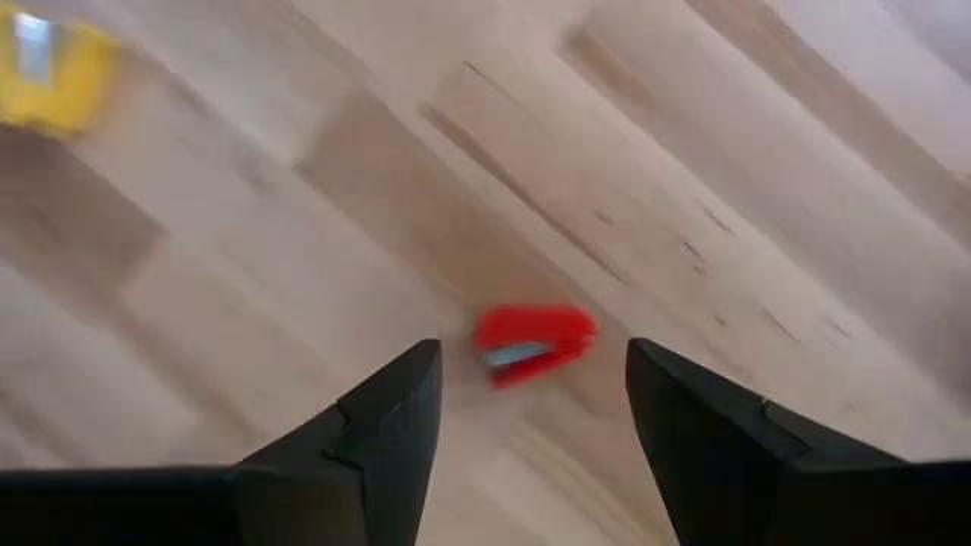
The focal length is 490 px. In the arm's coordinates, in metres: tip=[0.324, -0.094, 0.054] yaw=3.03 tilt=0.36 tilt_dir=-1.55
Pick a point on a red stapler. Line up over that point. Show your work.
Red stapler: pixel (533, 342)
Spot straight below the gripper: (535, 330)
Gap right in the picture ≈ -0.001 m
Gap up in the picture ≈ -0.004 m
Picture right, in the arm's axes = (cos(yaw), sin(yaw)) = (cos(3.03), sin(3.03)) = (-0.994, 0.111)
Picture up, in the arm's axes = (-sin(yaw), cos(yaw)) = (-0.111, -0.994)
Move = gap right × picture right + gap up × picture up = -0.001 × (-0.994, 0.111) + (-0.004) × (-0.111, -0.994) = (0.001, 0.004) m
Goal = tip + move = (0.324, -0.094) + (0.001, 0.004) = (0.325, -0.090) m
Length of the move = √(0.001² + 0.004²) = 0.004 m
Lined up to begin with (within 0.02 m)? 0.004 < 0.02, so yes
